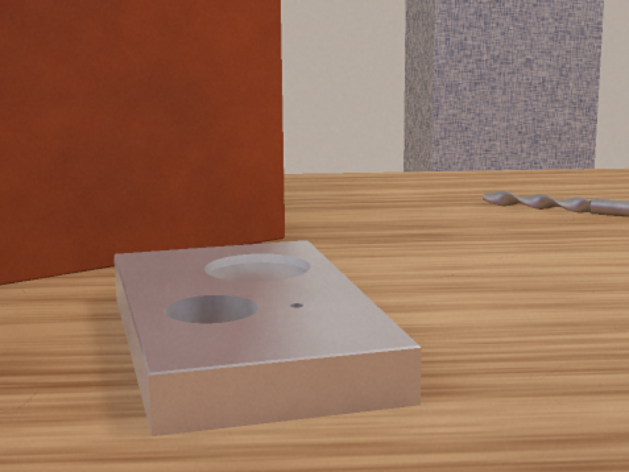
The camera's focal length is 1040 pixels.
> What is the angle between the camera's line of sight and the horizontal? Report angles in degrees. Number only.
14
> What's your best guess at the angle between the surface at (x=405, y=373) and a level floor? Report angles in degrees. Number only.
90
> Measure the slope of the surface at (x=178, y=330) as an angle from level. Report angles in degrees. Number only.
0
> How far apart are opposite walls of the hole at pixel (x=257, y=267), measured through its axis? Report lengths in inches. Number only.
1.3
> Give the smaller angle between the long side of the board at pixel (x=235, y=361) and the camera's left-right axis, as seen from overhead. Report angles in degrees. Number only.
76
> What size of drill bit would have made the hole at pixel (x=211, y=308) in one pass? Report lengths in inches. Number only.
1.0
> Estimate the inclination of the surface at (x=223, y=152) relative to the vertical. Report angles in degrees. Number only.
0
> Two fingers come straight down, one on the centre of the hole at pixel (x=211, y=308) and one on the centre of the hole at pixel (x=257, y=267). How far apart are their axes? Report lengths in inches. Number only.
1.8
